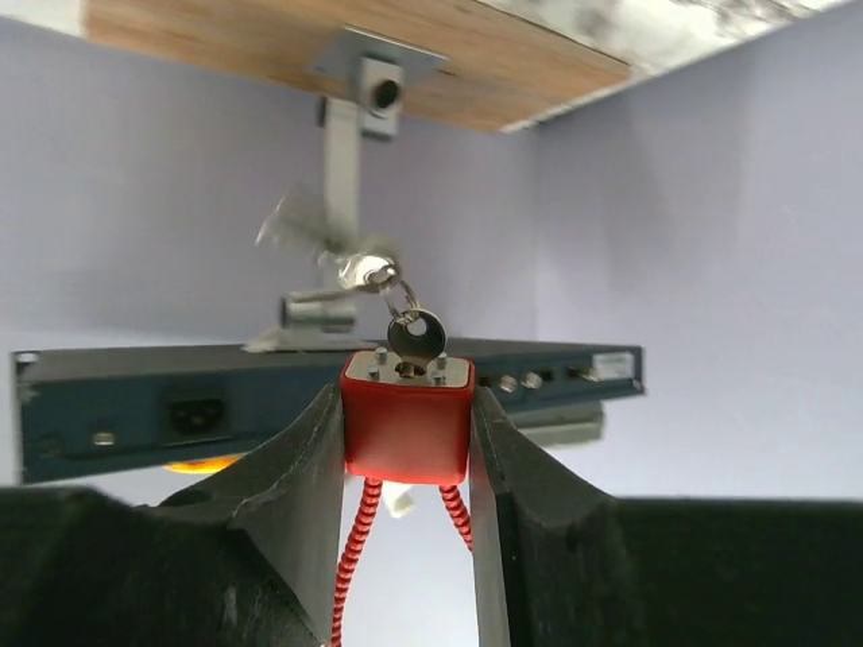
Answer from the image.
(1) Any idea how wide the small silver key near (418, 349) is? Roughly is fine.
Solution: 14 millimetres
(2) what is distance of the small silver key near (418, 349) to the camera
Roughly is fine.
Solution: 133 millimetres
